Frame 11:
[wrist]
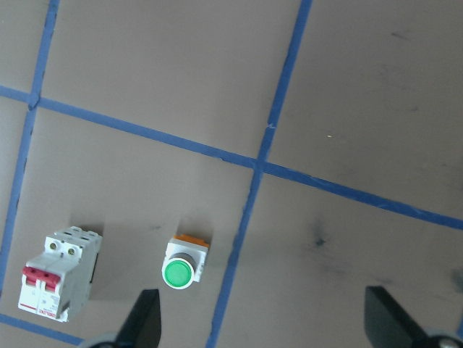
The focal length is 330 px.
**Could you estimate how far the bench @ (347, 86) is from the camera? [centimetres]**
About 32.1 cm.

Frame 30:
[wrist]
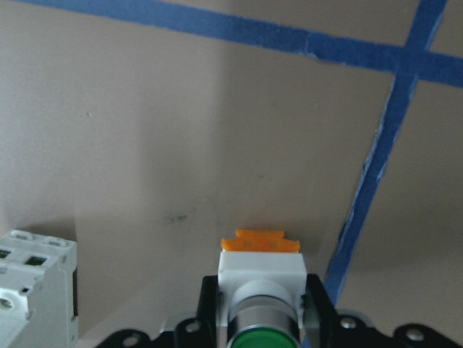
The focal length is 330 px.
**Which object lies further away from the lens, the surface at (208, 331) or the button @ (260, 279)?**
The button @ (260, 279) is deeper.

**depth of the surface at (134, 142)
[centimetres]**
The camera is 15.5 cm from the surface at (134, 142).

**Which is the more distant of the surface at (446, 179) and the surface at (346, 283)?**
The surface at (346, 283) lies farther out.

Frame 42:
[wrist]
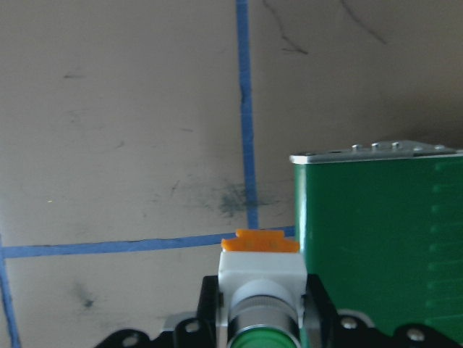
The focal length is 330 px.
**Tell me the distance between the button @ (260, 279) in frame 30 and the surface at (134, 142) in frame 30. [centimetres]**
Looks like 8.3 cm.

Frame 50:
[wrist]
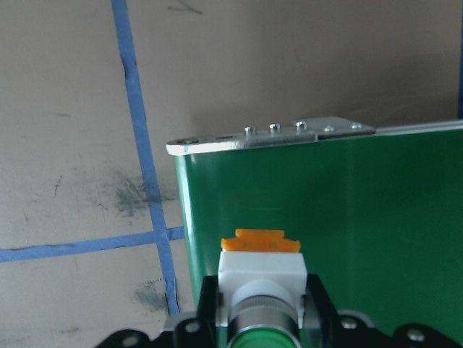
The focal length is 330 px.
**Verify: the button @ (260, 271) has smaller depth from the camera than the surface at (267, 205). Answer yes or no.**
Yes

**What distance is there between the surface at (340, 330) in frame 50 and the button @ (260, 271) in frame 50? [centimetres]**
roughly 3.9 cm

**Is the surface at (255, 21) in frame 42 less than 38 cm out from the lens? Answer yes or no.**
Yes

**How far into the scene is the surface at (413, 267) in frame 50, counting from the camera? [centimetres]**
It's roughly 20.3 cm from the lens.

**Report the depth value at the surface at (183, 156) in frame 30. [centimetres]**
I'd say 15.6 cm.

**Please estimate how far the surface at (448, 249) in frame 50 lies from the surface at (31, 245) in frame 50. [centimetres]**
My estimate is 29.6 cm.

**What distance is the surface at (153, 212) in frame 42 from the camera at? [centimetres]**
Maybe 30.9 cm.

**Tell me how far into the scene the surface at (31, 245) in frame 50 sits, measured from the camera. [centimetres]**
It's about 26.3 cm away.

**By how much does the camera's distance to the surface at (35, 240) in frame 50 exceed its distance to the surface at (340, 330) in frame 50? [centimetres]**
15.3 cm more distance.

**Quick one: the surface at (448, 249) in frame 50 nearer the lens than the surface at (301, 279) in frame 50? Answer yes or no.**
No

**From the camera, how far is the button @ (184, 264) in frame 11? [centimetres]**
28.5 cm, roughly.

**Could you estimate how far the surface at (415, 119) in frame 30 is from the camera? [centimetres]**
It's 14.3 cm away.

